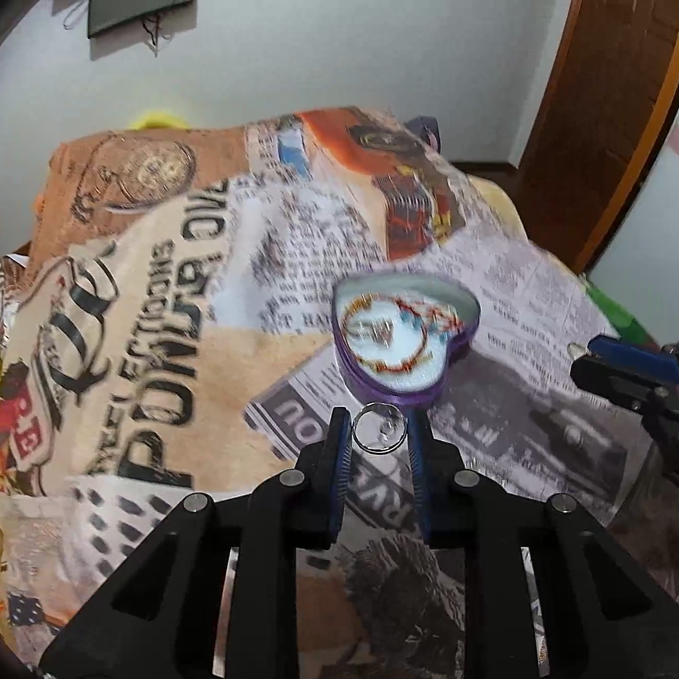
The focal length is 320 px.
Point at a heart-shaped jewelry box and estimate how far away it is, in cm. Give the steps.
Location: (401, 328)
Edges: (334, 340), (470, 340)
Apparent span = 470 - 334 = 136 px
Physical span ≈ 8.4 cm
Depth = focal length × physical span / apparent span = 320 × 8.4 / 136 = 19.8 cm
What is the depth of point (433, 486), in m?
0.080
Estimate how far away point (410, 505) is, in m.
0.151
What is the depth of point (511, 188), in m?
1.774
